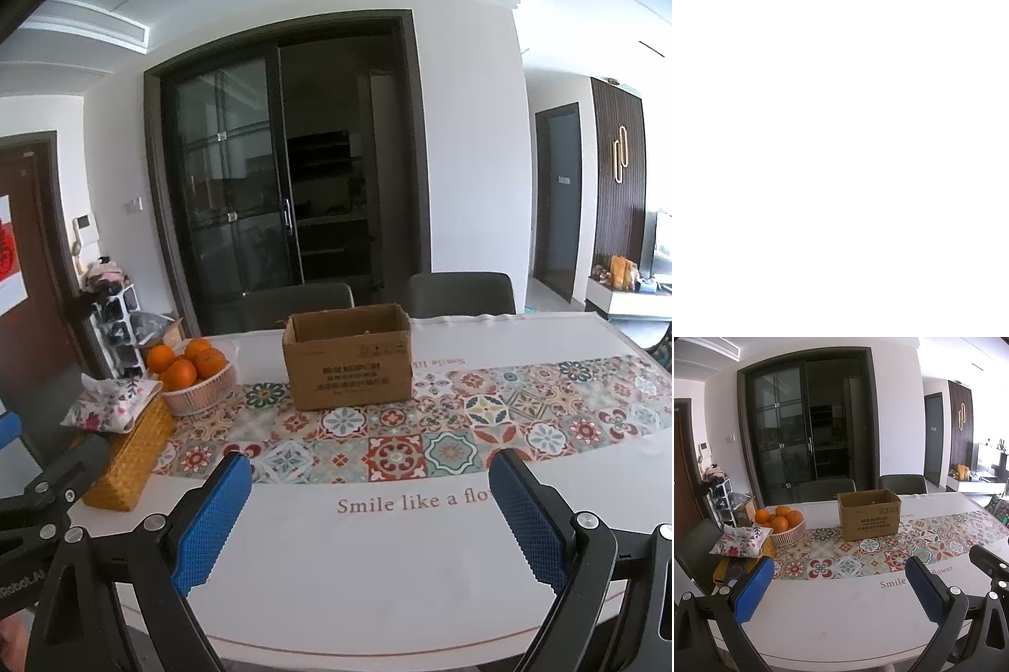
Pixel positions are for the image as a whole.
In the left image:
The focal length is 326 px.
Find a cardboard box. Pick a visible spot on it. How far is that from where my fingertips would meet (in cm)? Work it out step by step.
Where the fingertips would meet: pixel (371, 453), depth ≈ 12.9 cm
Cardboard box: pixel (348, 361), depth ≈ 57.7 cm
Ahead = object depth − fingertip depth = 57.7 − 12.9 = 44.8 cm
Right of the fingertips ≈ -3.8 cm
Down from the fingertips ≈ -4.0 cm
Total distance = √(ahead² + right² + down²) = √(44.8² + (-3.8)² + (-4.0)²) = 45.1 cm
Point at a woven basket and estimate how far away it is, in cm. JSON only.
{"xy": [126, 463], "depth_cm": 42.4}
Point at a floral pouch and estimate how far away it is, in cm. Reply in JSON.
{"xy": [110, 404], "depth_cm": 45.0}
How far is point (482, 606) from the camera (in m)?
0.287
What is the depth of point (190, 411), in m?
0.635
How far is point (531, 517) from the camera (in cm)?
7.9
